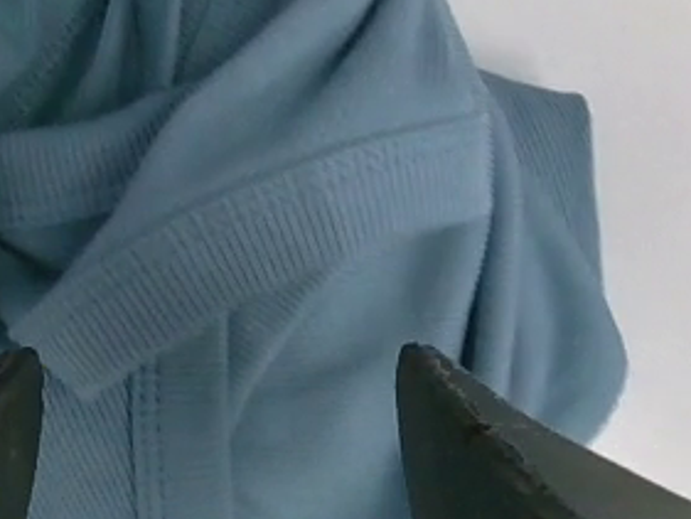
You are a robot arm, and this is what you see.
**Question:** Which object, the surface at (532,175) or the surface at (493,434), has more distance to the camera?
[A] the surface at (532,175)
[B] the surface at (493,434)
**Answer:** [A]

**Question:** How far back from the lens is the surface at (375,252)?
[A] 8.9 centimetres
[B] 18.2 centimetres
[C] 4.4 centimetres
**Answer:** [B]

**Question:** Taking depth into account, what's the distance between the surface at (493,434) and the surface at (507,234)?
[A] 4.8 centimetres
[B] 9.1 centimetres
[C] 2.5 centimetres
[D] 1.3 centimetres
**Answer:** [B]

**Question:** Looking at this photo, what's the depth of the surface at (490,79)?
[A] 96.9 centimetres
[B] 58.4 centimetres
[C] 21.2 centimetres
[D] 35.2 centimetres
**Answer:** [C]

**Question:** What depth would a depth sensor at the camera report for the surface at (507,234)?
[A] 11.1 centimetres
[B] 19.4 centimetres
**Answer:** [B]

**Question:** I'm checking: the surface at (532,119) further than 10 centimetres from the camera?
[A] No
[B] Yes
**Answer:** [B]

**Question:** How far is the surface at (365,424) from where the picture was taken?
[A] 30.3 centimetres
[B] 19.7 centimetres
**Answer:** [B]

